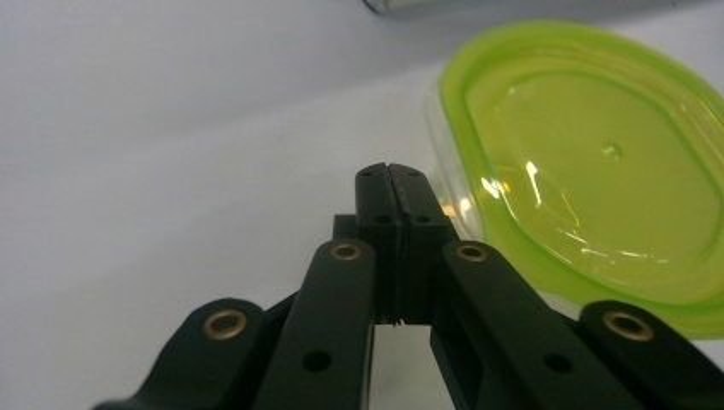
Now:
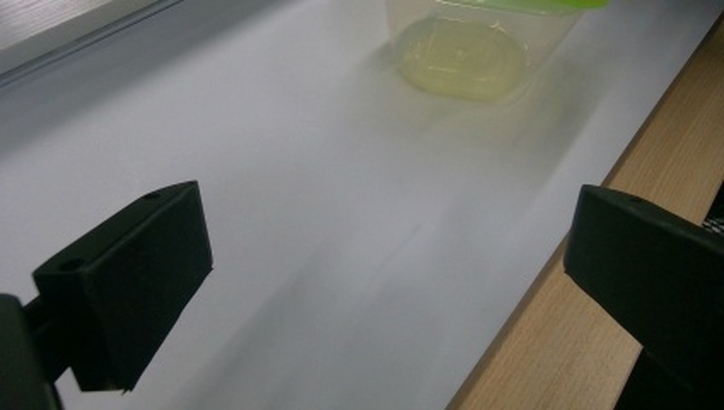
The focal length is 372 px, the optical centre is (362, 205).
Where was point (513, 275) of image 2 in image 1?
out of view
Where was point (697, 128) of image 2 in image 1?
out of view
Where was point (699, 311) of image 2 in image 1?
on the gripper
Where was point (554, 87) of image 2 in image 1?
out of view
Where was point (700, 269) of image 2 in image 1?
on the gripper
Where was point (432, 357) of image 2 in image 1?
out of view
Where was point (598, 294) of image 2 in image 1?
on the gripper
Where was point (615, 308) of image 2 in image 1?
on the gripper
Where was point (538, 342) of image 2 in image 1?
out of view
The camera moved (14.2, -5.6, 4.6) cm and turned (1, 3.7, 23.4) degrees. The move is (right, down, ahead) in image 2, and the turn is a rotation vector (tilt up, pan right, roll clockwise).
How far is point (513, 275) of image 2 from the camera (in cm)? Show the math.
Same point in image 1: out of view, so can't triangulate
Depth by eye ~ 13.7 cm
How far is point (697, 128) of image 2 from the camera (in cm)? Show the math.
Same point in image 1: out of view, so can't triangulate
Depth by eye ~ 19.3 cm
